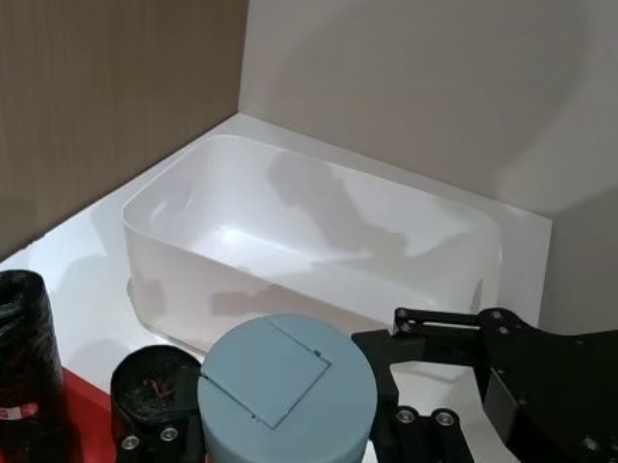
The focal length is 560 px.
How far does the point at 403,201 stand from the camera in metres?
0.55

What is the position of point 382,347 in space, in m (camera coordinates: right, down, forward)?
(0.032, 0.051, 0.252)

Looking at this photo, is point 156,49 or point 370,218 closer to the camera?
point 370,218

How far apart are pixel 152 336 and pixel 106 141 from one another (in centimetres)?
24.6

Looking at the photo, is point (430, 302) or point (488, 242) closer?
point (488, 242)

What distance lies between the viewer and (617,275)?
76.0 cm

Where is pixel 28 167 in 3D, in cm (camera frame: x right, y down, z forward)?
(-27.4, -6.2, 51.7)

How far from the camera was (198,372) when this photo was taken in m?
0.18

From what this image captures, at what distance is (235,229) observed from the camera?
61.9cm

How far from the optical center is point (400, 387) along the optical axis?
0.41 meters

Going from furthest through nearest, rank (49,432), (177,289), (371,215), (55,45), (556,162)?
1. (556,162)
2. (371,215)
3. (55,45)
4. (177,289)
5. (49,432)

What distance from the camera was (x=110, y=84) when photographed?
578 mm

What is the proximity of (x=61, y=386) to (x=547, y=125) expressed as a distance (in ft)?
2.04

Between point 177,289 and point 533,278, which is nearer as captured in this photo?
point 177,289

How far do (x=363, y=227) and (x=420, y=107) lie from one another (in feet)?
0.86

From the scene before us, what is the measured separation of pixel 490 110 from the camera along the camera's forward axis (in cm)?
72.1

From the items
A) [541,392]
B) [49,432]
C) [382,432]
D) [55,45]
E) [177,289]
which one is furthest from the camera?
[55,45]

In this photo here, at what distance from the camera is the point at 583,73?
661 millimetres

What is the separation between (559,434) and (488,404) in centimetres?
3.7

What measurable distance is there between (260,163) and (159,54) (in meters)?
0.20

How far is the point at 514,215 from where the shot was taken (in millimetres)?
753

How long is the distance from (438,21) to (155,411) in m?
0.61

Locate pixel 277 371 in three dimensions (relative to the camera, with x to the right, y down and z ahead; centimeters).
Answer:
(-1.0, 4.3, 17.1)
